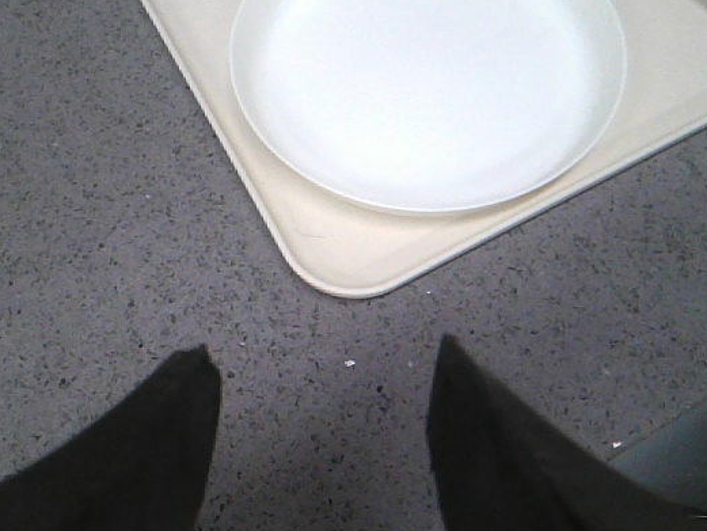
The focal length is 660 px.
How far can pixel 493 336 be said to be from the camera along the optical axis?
0.900 ft

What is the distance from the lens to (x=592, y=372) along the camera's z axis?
0.878 feet

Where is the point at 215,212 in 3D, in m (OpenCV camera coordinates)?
(-0.063, -0.024, 0.301)

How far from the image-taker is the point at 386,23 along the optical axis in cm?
34.4

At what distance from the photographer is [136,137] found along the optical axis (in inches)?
12.58

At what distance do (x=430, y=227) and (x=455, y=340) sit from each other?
52 mm

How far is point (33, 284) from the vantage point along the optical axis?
28.7 cm

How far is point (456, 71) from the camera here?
33.0 centimetres

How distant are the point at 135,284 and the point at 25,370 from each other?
55 millimetres

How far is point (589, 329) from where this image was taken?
275 millimetres

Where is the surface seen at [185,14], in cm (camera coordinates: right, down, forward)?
(-9.0, -13.5, 35.1)

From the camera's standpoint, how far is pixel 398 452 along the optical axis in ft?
0.838

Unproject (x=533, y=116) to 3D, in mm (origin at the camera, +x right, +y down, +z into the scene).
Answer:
(85, -71, 318)

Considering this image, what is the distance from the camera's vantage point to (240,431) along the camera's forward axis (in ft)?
0.851

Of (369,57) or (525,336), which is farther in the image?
(369,57)

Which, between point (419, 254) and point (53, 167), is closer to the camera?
point (419, 254)

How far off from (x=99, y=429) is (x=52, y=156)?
0.868 ft

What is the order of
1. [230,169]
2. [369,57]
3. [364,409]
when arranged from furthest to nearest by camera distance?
[369,57]
[230,169]
[364,409]

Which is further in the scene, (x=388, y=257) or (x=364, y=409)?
(x=388, y=257)

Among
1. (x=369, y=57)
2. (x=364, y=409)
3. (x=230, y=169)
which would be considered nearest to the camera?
(x=364, y=409)

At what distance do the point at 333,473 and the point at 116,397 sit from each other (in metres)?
0.092

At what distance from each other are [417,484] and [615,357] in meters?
0.093

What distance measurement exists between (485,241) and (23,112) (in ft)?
0.770
